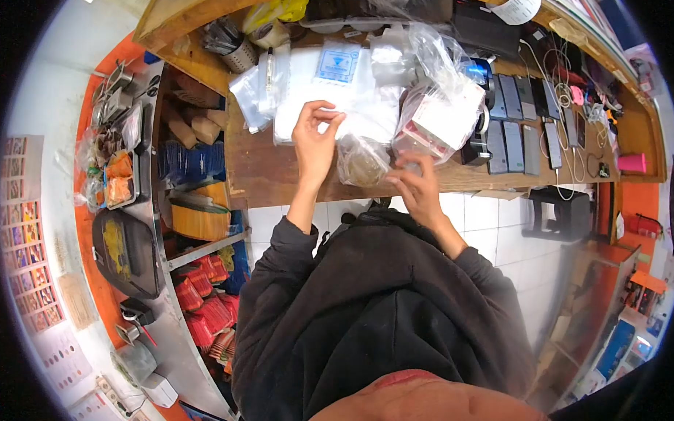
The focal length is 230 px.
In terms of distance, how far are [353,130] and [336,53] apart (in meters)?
0.238

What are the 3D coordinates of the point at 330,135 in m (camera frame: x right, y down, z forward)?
(-0.011, -0.118, 0.339)

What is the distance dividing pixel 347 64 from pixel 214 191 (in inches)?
43.25

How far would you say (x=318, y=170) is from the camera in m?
0.339

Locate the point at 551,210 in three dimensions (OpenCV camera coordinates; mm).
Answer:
(1898, 16, 1299)

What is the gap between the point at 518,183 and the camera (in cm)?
53.8

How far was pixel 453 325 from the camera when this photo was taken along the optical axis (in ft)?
0.568

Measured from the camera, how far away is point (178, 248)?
1.389 metres

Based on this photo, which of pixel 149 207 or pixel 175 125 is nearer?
pixel 149 207

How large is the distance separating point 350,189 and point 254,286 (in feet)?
1.173

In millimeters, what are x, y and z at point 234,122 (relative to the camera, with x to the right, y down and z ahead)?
(-314, -266, 593)

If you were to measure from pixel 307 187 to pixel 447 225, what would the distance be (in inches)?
9.63

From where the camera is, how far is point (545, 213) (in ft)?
4.413

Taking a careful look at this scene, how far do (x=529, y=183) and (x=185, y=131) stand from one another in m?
1.772

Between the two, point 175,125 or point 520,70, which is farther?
point 175,125

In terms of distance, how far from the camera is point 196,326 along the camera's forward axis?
98.2 cm

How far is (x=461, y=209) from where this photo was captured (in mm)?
1351

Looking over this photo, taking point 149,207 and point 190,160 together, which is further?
point 190,160

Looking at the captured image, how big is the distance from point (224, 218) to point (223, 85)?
2.831 ft

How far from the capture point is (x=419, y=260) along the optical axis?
324 millimetres

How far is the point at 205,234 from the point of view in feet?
3.904
